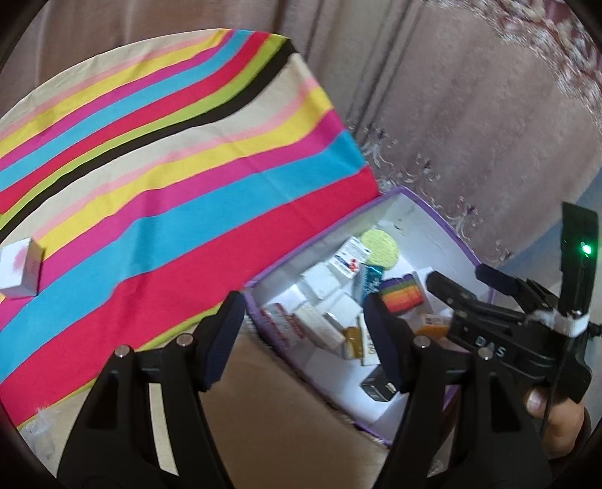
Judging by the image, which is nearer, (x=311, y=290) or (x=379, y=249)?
(x=311, y=290)

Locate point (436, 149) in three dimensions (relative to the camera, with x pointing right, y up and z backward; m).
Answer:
(0.536, 0.347, -0.781)

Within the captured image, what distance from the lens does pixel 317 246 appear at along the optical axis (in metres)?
0.275

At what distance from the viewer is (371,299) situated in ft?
0.333

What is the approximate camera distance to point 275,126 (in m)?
0.372

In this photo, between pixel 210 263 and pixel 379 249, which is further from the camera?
pixel 379 249

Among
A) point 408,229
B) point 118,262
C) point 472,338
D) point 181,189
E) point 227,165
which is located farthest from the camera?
point 408,229

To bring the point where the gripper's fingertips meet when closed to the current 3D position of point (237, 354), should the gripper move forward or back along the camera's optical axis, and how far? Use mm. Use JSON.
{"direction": "forward", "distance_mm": 37}

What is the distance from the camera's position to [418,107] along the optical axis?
738mm

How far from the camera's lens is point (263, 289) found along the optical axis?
0.244 m

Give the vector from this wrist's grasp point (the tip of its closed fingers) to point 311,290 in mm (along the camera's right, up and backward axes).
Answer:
(11, -38, -175)

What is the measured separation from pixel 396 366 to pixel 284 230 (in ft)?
0.680

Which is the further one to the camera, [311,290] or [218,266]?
[311,290]

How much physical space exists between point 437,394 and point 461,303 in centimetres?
11.1

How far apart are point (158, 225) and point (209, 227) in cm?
6.1

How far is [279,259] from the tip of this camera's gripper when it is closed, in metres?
0.108

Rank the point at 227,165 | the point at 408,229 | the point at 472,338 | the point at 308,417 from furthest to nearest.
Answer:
1. the point at 408,229
2. the point at 227,165
3. the point at 308,417
4. the point at 472,338

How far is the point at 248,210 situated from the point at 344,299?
168 millimetres

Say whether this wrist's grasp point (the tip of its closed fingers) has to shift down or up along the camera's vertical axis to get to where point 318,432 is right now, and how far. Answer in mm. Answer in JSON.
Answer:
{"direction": "down", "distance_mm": 116}

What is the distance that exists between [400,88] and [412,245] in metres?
0.708

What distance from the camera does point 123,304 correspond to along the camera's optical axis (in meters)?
0.160

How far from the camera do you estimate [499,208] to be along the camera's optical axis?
25.85 inches

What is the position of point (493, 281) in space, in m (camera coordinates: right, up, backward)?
(0.197, -0.047, -0.177)

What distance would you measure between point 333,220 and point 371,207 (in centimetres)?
6.8

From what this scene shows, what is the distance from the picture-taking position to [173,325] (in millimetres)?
167

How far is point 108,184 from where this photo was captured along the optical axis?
9.24 inches

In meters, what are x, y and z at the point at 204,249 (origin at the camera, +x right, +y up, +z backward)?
(-0.102, -0.014, -0.221)
